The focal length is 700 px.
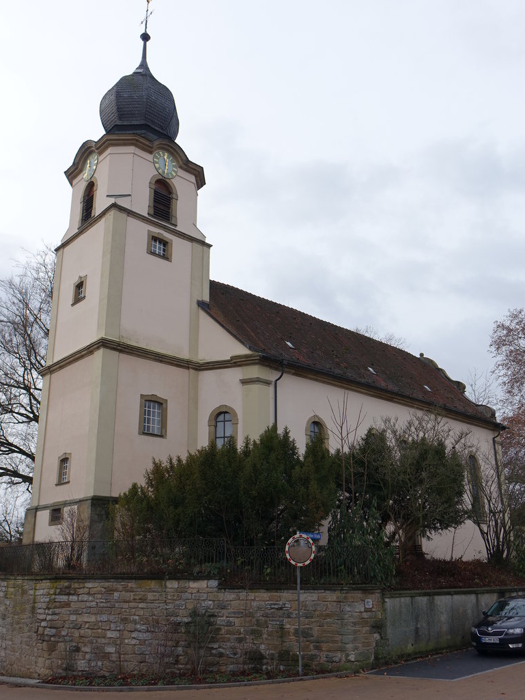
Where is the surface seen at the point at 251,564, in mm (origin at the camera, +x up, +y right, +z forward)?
(-4427, -227, 14460)

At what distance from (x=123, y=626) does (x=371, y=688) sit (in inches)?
212

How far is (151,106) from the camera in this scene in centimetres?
2514

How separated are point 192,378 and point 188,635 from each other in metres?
10.2

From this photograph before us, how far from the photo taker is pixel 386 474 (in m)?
18.9

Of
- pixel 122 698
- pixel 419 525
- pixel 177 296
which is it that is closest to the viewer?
pixel 122 698

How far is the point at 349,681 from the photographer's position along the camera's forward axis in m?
12.5

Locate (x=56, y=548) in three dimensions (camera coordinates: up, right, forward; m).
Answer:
(-4.82, -5.02, 16.96)

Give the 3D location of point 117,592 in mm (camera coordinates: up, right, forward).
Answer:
(-5090, -3040, 14653)

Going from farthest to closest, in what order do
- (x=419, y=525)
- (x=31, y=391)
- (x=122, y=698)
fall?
(x=31, y=391), (x=419, y=525), (x=122, y=698)

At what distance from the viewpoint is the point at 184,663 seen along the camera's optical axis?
542 inches

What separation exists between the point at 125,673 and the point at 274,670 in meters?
3.07

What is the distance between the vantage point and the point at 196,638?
544 inches

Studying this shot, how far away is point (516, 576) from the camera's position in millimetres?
22166

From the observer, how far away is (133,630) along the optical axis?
46.9 ft

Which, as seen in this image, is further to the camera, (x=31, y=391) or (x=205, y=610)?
(x=31, y=391)

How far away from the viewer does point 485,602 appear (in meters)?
18.2

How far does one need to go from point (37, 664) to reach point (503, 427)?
24763 mm

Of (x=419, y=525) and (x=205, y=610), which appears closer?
(x=205, y=610)

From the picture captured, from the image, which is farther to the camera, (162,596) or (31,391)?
(31,391)

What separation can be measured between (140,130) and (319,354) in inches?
406

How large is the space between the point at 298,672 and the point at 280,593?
4.76ft

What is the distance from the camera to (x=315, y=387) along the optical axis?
23.7m
